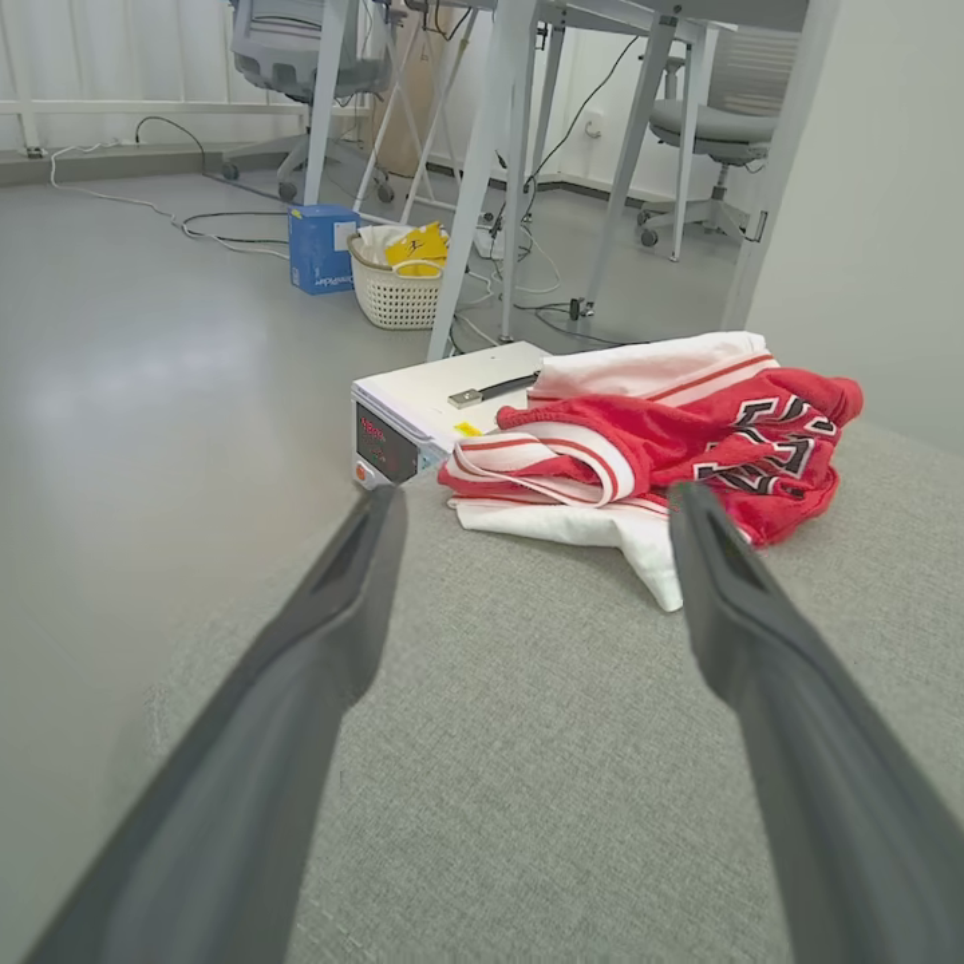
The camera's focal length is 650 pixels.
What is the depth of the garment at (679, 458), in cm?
37.7
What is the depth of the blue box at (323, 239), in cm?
153.2
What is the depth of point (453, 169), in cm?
305.4
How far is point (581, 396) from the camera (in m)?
0.37
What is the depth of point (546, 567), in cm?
32.3
